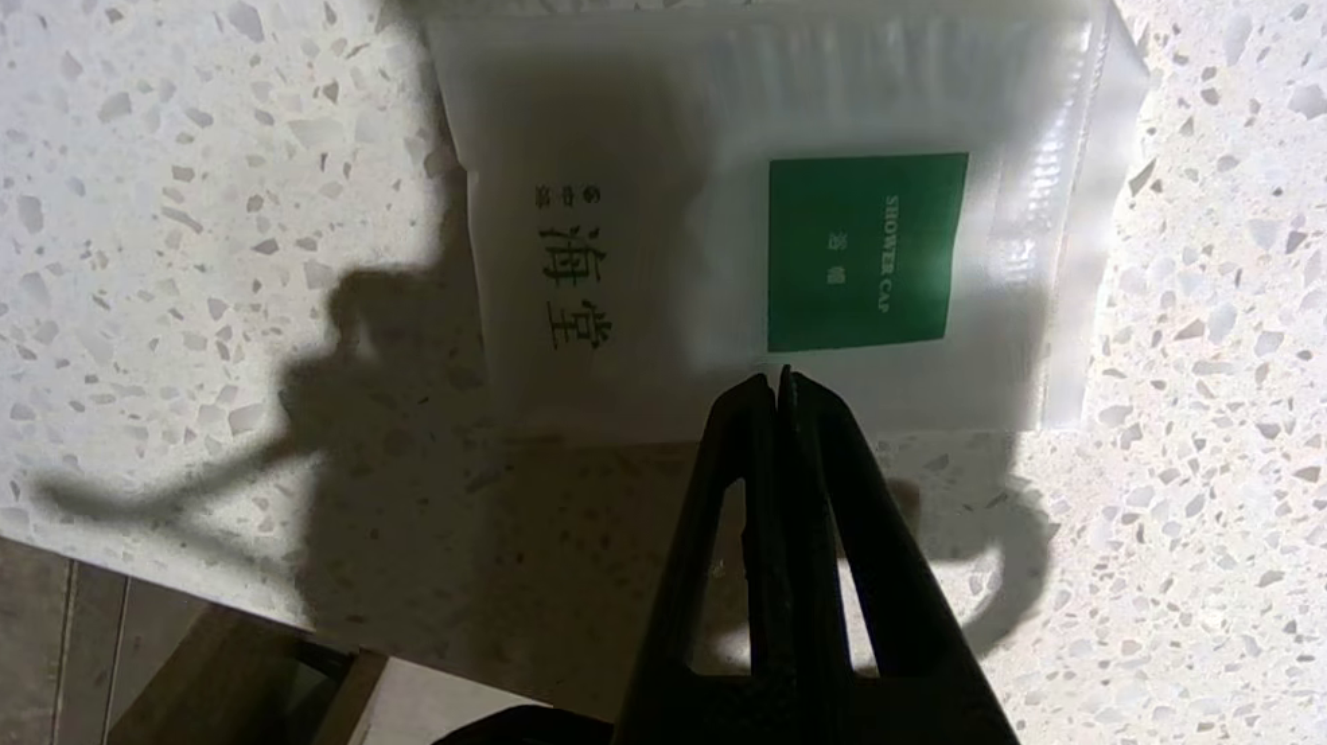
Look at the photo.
| the green label at pixel <862, 209> width across (centimeters) | 2.9 |
| the green label at pixel <862, 209> depth (centimeters) | 13.0 |
